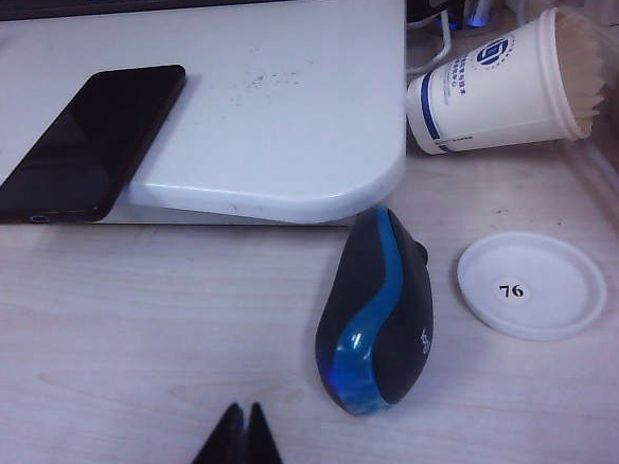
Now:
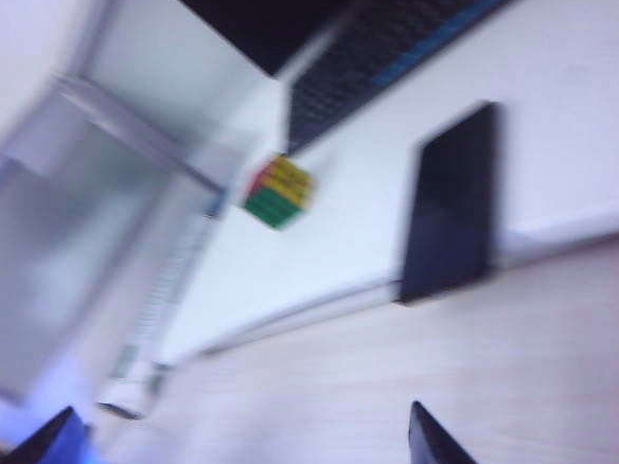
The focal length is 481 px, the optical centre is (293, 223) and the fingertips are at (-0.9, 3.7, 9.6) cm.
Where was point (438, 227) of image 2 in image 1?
[70, 155]
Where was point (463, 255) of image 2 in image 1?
[86, 190]
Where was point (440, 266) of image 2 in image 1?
[55, 194]
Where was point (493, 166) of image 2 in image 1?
[159, 127]
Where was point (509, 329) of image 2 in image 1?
[103, 282]
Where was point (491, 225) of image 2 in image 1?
[133, 175]
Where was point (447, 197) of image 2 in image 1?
[96, 131]
